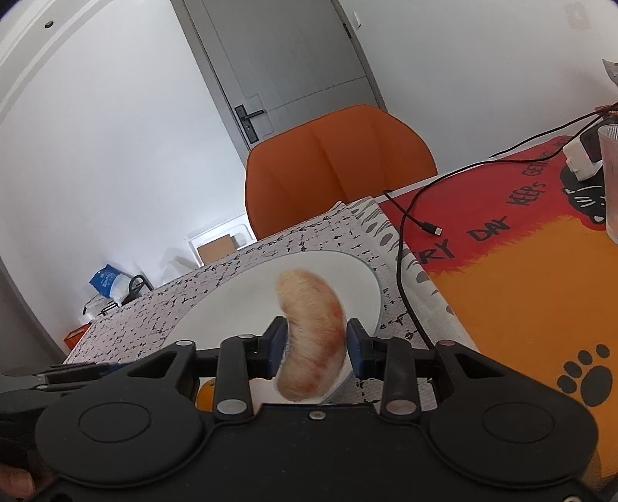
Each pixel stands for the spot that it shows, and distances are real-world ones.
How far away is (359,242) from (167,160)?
1.595m

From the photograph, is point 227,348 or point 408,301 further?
point 408,301

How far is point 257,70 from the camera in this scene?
1.337m

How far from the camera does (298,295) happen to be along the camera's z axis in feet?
0.462

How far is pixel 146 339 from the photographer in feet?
1.092

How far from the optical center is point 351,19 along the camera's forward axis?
1.202m

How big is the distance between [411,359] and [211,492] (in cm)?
6.6

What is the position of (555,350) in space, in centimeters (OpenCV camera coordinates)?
(15.1, 6.0, 12.8)

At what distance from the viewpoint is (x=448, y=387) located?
66 mm

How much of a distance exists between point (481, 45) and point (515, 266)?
71.7 centimetres

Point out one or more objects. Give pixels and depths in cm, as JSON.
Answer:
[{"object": "plate", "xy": [239, 293], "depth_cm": 28.9}, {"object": "pale peeled citrus segment", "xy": [310, 336], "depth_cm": 12.4}]

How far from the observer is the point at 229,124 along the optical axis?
56.94 inches

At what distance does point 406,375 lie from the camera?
7.0 cm

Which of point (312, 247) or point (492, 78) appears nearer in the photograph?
point (312, 247)

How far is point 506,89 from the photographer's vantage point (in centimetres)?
54.6

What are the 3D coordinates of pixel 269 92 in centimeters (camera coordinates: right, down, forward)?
(-26.6, -89.9, 140.1)

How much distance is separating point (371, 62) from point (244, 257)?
1433mm

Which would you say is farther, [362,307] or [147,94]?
[147,94]
